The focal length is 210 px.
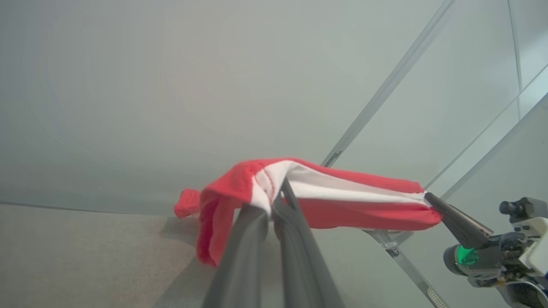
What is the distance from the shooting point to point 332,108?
64.6cm

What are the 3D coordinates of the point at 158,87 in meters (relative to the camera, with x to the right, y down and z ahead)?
(-0.230, -0.122, 0.424)

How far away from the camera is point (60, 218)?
0.243m

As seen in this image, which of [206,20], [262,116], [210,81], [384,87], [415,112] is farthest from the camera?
[415,112]

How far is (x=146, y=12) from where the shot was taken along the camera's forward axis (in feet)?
1.126

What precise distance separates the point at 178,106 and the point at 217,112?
85 millimetres

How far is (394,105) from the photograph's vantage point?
75.5cm

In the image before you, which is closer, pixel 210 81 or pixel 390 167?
pixel 210 81

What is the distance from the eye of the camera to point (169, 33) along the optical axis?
37.4 cm

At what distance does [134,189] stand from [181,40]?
398 mm

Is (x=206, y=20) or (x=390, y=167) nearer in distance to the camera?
(x=206, y=20)

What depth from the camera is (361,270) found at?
50.0 centimetres

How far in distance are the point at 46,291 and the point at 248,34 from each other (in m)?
0.467

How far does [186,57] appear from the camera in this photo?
16.11 inches

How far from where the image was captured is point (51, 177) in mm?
446

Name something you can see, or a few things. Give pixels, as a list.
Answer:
- garment [364,214]

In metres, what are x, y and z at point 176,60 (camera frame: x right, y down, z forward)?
(-0.185, -0.169, 0.406)

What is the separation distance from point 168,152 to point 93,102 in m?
0.182
